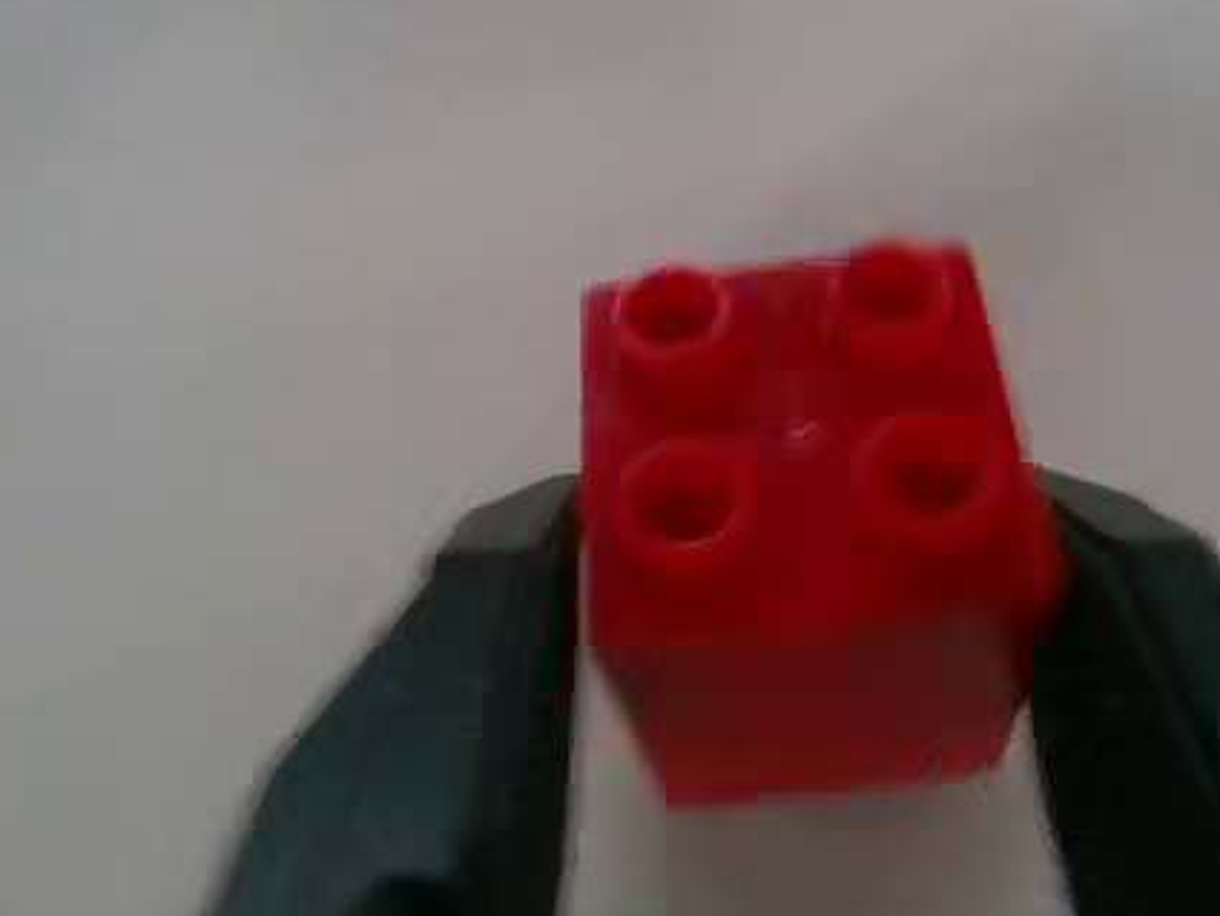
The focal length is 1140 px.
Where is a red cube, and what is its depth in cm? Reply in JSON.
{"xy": [825, 561], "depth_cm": 7.8}
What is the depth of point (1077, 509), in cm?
8.3
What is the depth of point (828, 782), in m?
0.092
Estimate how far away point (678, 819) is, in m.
0.093
